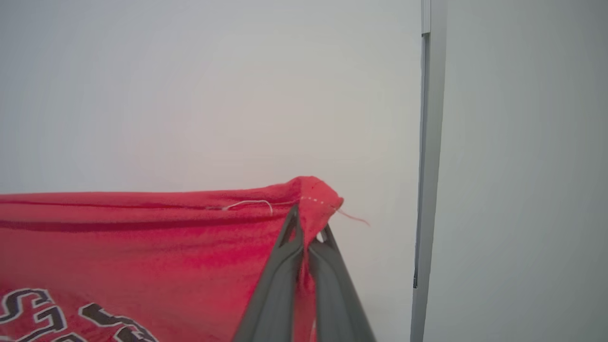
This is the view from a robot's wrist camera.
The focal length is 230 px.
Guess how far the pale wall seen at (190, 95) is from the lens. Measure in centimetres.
about 37.3 cm
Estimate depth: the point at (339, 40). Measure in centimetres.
about 36.9 cm
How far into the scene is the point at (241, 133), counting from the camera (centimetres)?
about 40.0 cm
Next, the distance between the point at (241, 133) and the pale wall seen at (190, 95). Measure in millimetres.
about 97 mm
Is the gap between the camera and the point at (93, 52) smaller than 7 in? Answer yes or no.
no
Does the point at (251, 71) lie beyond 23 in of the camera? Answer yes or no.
no
